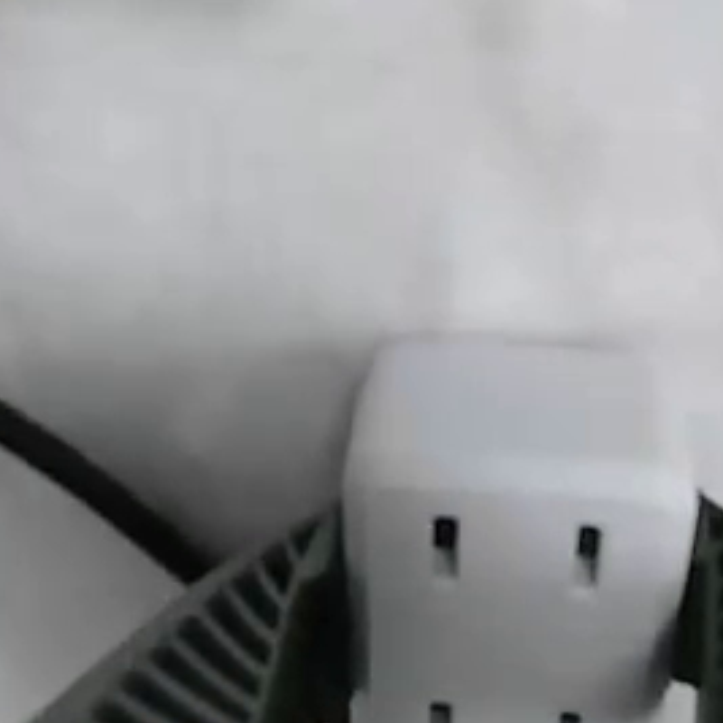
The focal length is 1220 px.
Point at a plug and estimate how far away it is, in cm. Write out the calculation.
Location: (518, 499)
Edge pixels: (349, 582), (679, 606)
Span in pixels = √((679 - 349)² + (606 - 582)²) = 331 px
Real span ≈ 3.1 cm
Distance from the camera = focal length × real span / span in pixels = 1220 × 3.1 / 331 = 11.4 cm
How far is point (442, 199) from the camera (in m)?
0.12
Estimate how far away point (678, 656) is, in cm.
12.2
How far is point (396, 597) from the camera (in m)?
0.12
